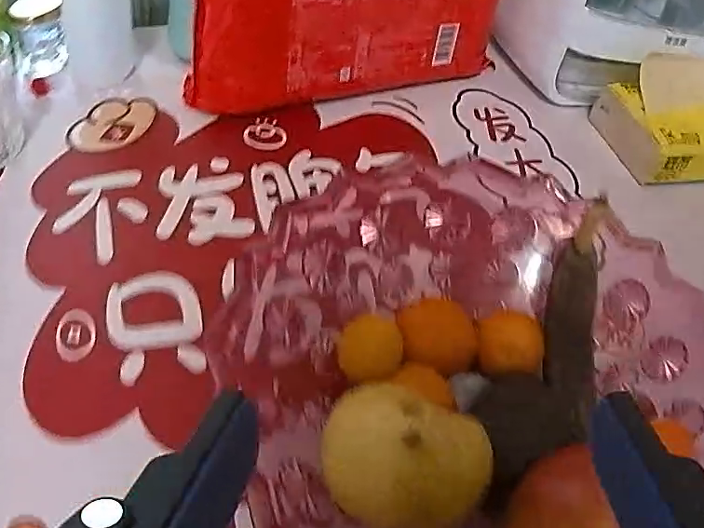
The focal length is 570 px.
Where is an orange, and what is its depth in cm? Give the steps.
Position in the image: (439, 335)
Edge pixels: (429, 298), (448, 375)
Size in pixels = √((448 - 429)² + (375 - 298)²) = 79 px
Actual size ≈ 4.2 cm
Depth = focal length · actual size / size in pixels = 570 · 4.2 / 79 = 30.3 cm
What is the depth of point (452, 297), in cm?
35.1
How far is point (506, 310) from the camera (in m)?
0.35
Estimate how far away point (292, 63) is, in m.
0.42
